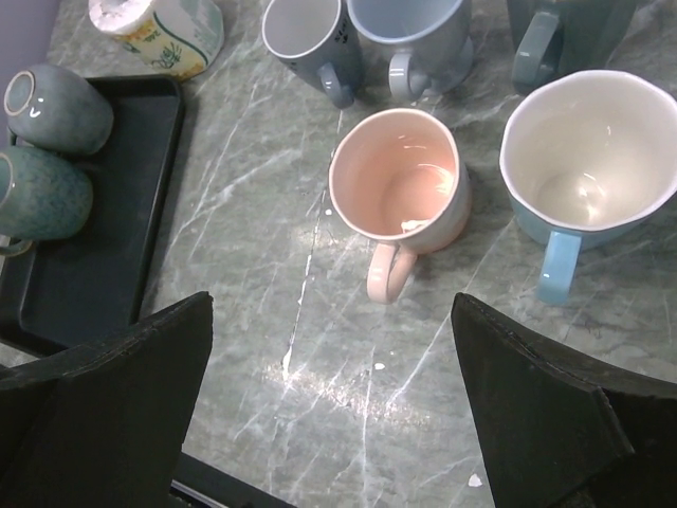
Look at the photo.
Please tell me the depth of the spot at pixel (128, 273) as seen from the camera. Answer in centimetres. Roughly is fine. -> Roughly 47 centimetres.
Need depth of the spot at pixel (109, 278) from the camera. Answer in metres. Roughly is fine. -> Looks like 0.48 metres.
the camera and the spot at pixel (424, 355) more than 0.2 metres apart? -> yes
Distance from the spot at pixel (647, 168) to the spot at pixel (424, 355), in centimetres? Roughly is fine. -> Best guess: 19 centimetres.
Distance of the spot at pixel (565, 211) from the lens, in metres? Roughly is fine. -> The depth is 0.30 metres.
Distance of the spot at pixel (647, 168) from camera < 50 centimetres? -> yes
